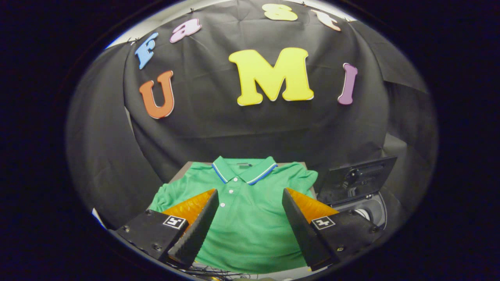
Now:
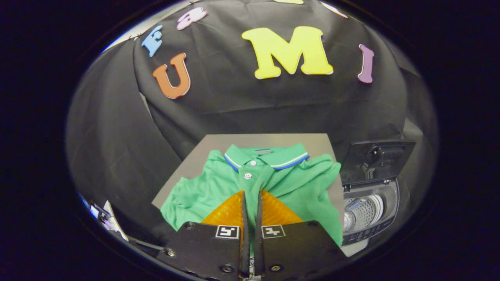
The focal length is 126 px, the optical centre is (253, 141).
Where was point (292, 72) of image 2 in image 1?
[273, 98]
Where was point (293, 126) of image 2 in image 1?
[272, 152]
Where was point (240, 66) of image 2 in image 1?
[223, 91]
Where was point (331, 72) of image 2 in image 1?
[311, 97]
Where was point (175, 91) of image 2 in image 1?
[159, 111]
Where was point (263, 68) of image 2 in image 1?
[246, 95]
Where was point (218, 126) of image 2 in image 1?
[198, 150]
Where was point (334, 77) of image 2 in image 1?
[314, 101]
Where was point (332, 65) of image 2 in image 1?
[313, 90]
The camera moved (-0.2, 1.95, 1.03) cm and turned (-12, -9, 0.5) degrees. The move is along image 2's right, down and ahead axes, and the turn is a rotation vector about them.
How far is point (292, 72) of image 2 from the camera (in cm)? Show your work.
Same point in image 1: (273, 98)
Lens distortion: too large to triangulate
Estimated depth ≈ 45.7 cm
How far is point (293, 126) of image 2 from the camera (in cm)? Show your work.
Same point in image 1: (272, 152)
Lens distortion: small
Without the rotation = (272, 152) rotated by (12, 9, -0.5) degrees = (293, 125)
Shift in y = 125 - 126 = -1 px, too small to triangulate
Estimated depth ≈ 66.1 cm
